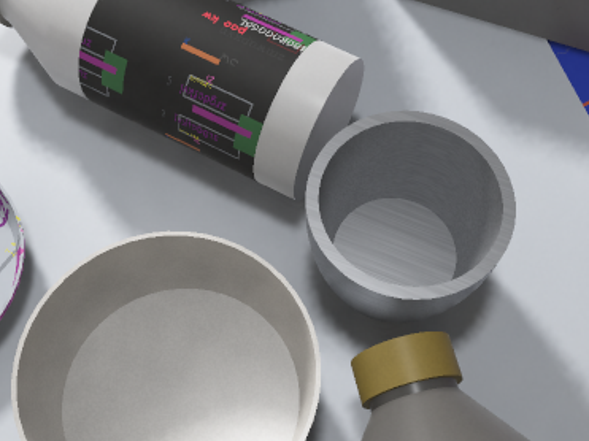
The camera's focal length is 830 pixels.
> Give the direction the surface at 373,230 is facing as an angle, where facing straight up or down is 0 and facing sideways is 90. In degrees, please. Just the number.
0
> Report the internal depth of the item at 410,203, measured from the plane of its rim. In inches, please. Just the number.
1.6
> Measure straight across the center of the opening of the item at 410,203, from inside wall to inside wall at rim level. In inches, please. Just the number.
2.2
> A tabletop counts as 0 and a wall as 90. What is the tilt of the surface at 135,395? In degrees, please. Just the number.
0
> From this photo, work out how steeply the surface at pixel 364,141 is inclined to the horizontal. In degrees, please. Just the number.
87
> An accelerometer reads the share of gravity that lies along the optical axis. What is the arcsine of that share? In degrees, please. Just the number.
64
